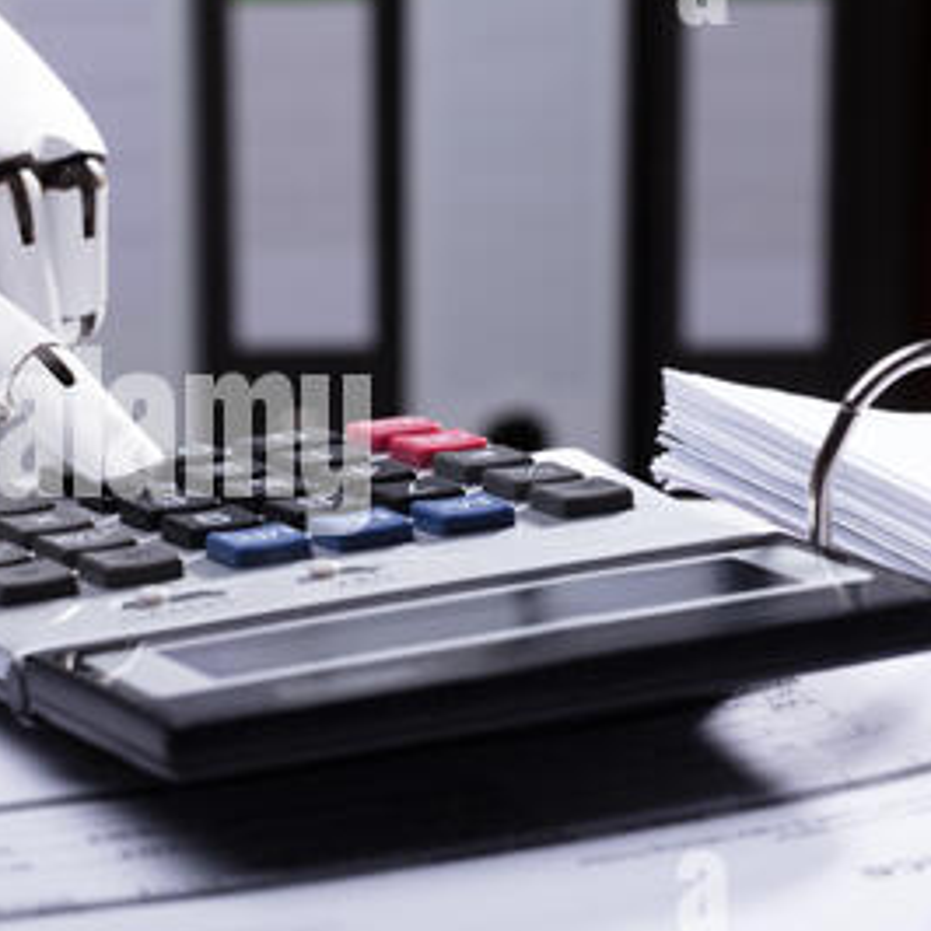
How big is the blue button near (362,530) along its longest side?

0.6 inches.

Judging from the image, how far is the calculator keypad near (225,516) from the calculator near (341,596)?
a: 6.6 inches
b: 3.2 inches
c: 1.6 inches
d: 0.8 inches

c

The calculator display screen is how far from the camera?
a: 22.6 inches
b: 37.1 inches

a

